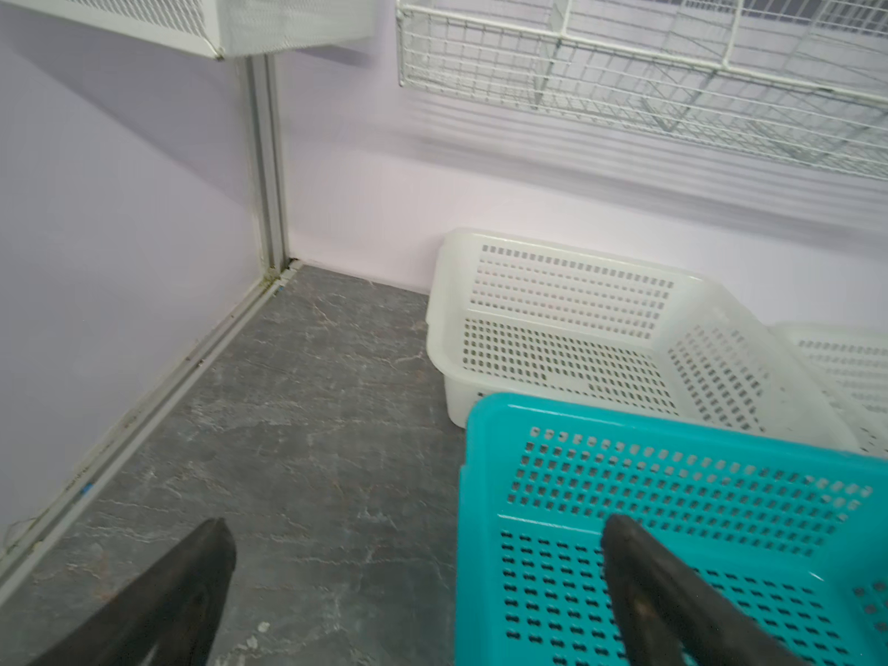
**By how much should the gripper move forward to bring its tips level with the teal basket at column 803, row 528? A rough figure will do.**
13 cm

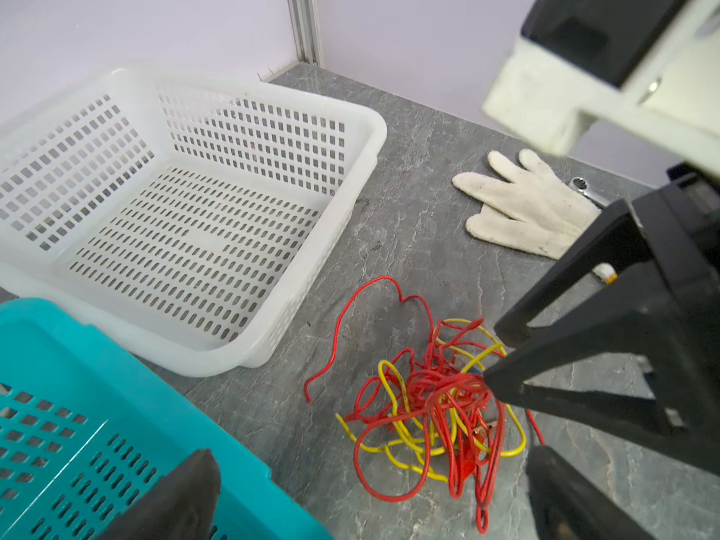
**By how much should the gripper move forward to bring its tips level with the teal basket at column 46, row 429? A rough figure will do.**
10 cm

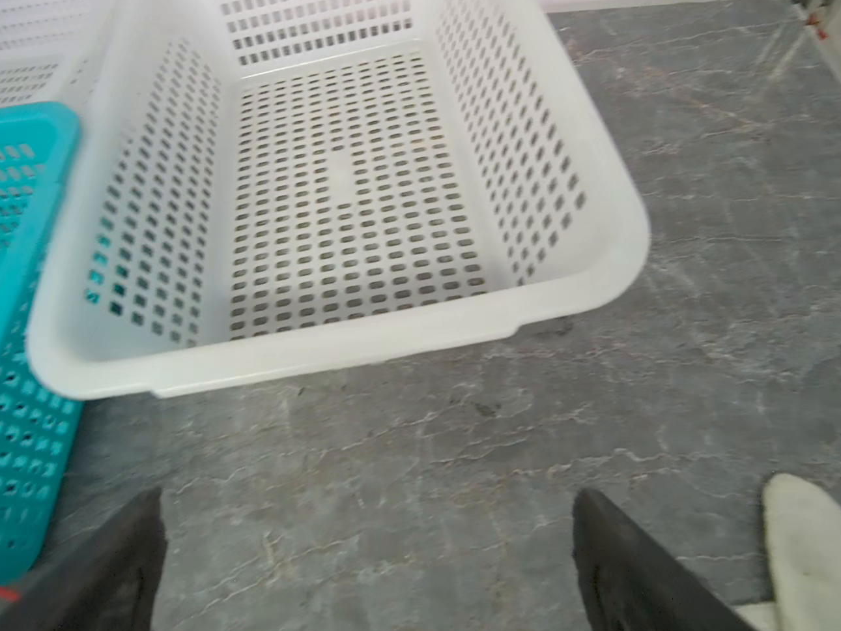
**By how much should the gripper move forward to bring its tips level with the white basket at column 349, row 153? A rough figure will do.**
29 cm

